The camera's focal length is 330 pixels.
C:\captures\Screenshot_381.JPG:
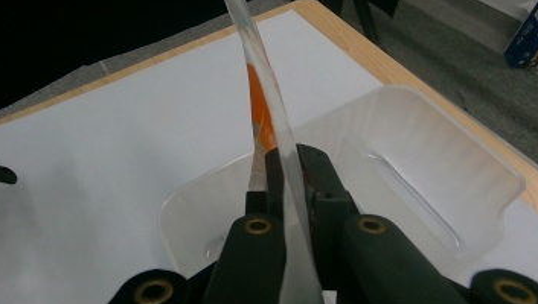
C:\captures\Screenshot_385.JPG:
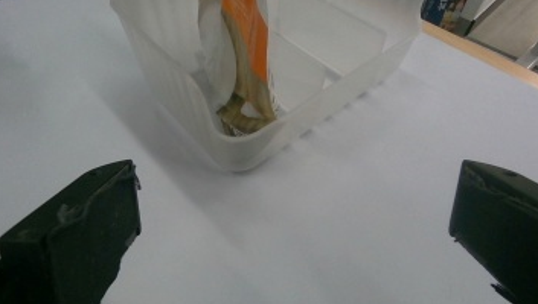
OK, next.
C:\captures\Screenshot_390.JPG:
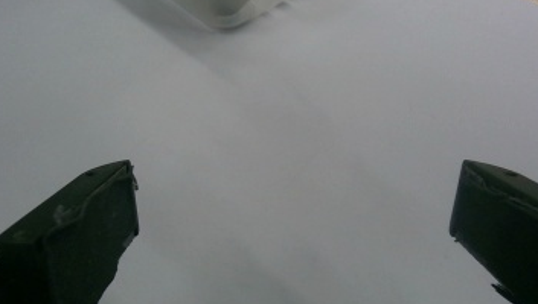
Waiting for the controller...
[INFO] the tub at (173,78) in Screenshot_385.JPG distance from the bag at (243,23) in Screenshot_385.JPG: 5.6 centimeters
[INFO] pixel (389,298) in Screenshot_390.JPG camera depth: 16.8 centimeters
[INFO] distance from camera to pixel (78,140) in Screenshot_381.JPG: 37.2 centimeters
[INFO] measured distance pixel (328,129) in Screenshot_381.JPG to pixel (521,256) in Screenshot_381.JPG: 20.0 centimeters
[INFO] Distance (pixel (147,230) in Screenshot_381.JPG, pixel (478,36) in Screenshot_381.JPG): 160.4 centimeters
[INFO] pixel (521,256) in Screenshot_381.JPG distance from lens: 28.5 centimeters
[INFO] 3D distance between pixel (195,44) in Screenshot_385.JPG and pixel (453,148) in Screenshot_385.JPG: 23.9 centimeters
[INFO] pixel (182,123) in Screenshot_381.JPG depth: 38.3 centimeters
